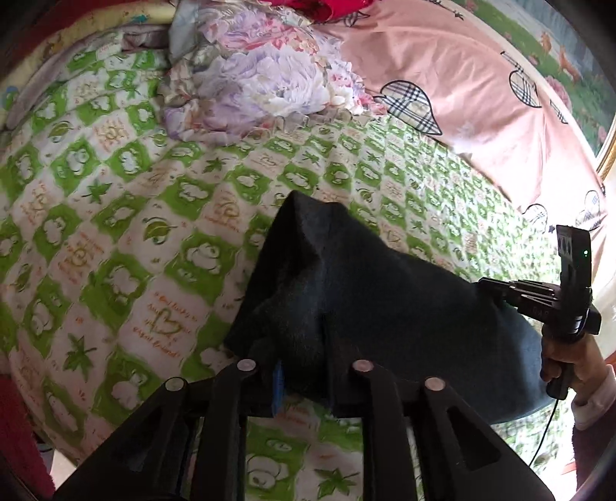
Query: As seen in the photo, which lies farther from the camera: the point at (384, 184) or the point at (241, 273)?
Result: The point at (384, 184) is more distant.
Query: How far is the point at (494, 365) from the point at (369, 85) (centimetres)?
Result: 59.0 cm
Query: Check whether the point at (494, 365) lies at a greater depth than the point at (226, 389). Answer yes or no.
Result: Yes
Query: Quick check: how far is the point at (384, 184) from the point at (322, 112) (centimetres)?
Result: Somewhere around 17.5 cm.
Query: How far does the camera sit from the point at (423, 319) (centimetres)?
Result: Depth: 15.1 cm.
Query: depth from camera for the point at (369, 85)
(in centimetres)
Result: Looks like 44.1 cm.
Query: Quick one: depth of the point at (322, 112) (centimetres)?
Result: It's 35.0 cm away.
